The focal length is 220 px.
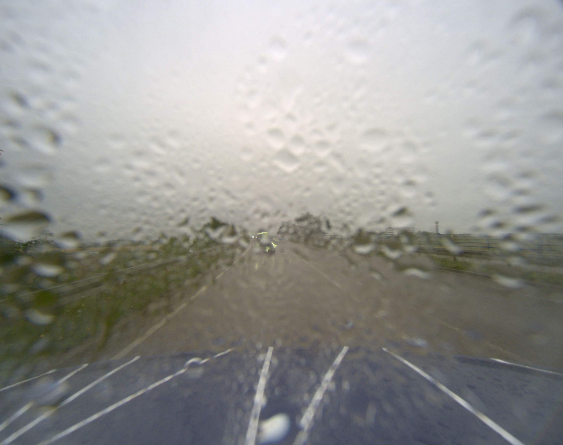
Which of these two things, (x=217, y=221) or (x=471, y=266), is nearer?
(x=471, y=266)

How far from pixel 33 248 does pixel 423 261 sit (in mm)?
14554

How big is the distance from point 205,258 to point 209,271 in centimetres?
135

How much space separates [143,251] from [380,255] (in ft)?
72.4

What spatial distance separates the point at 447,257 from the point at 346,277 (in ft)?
17.1

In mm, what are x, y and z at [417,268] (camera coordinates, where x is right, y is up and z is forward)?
(6267, -2144, 10525)

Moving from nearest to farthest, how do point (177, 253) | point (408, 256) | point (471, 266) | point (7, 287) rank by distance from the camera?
point (7, 287), point (471, 266), point (408, 256), point (177, 253)

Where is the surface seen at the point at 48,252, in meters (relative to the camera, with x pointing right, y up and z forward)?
(-6.58, -0.84, 5.92)

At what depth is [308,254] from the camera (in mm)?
16826

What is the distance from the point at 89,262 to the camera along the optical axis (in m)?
72.3

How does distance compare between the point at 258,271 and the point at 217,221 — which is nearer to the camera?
the point at 258,271

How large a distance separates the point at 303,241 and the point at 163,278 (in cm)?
3186

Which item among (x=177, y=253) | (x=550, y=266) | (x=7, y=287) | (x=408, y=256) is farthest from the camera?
(x=177, y=253)

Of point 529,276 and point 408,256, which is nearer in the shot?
point 529,276

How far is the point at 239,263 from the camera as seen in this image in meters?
12.2

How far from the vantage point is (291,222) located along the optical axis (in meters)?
75.7

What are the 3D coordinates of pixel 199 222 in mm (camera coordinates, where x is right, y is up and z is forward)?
(-3157, 20, 8316)

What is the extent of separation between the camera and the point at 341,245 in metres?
21.7

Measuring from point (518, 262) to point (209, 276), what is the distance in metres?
10.4

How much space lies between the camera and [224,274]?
924cm

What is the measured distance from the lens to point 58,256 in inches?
247

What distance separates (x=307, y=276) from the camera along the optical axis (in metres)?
8.38

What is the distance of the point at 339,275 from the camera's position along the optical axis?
8.53 m
